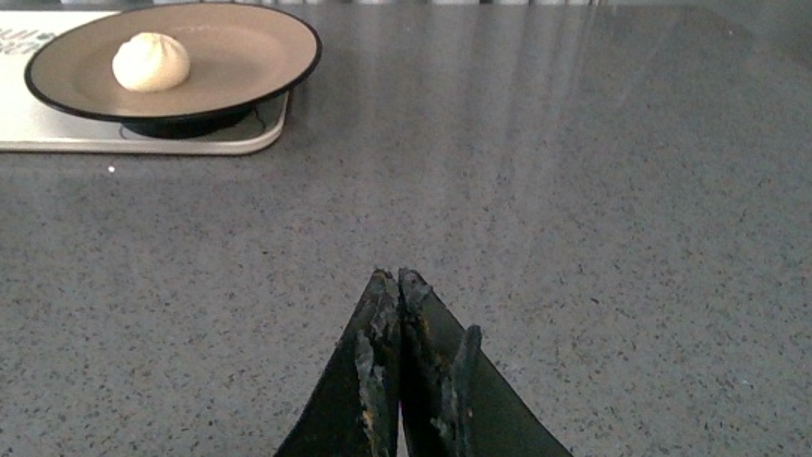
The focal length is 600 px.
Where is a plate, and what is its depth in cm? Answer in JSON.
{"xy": [246, 54], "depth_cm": 51.9}
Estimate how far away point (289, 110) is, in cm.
49.6
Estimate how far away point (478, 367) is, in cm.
7.4
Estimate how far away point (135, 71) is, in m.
0.45
